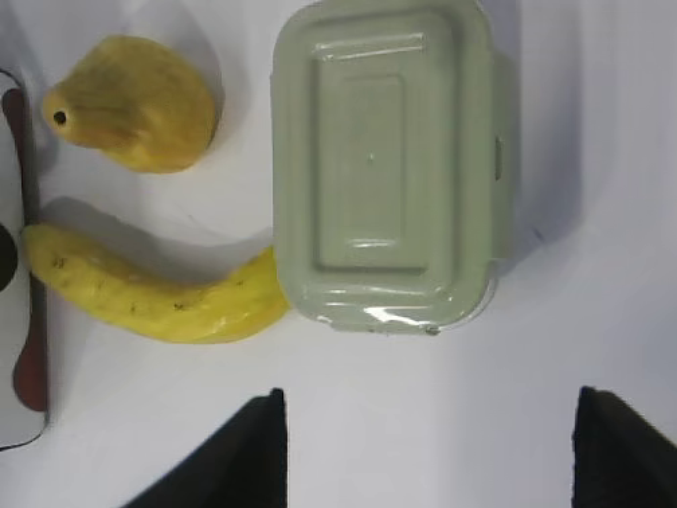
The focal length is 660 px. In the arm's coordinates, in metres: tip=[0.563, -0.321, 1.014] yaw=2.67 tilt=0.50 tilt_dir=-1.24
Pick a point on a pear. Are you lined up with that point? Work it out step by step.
Pear: pixel (132, 101)
Going straight down, the gripper lands at: (575, 315)
Error right in the image: about -0.204 m
Error up in the image: about 0.103 m
Image right, in the arm's axes = (cos(yaw), sin(yaw)) = (cos(2.67), sin(2.67)) = (-0.891, 0.454)
Image up, in the arm's axes = (-sin(yaw), cos(yaw)) = (-0.454, -0.891)
Move = error right * image right + error up * image up = -0.204 * (-0.891, 0.454) + 0.103 * (-0.454, -0.891) = (0.135, -0.184) m
Goal = tip + move = (0.563, -0.321) + (0.135, -0.184) = (0.698, -0.505) m
Length of the move = sqrt(0.135^2 + (-0.184)^2) = 0.228 m
Lined up (within 0.02 m)? 0.228 >= 0.02, so no
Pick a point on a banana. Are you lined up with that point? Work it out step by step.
Banana: pixel (229, 309)
Going straight down, the gripper lands at: (575, 315)
Error right in the image: about -0.167 m
Error up in the image: about 0.001 m
Image right, in the arm's axes = (cos(yaw), sin(yaw)) = (cos(2.67), sin(2.67)) = (-0.891, 0.454)
Image up, in the arm's axes = (-sin(yaw), cos(yaw)) = (-0.454, -0.891)
Move = error right * image right + error up * image up = -0.167 * (-0.891, 0.454) + 0.001 * (-0.454, -0.891) = (0.148, -0.077) m
Goal = tip + move = (0.563, -0.321) + (0.148, -0.077) = (0.711, -0.398) m
Length of the move = sqrt(0.148^2 + (-0.077)^2) = 0.167 m
Lined up (within 0.02 m)? 0.167 >= 0.02, so no
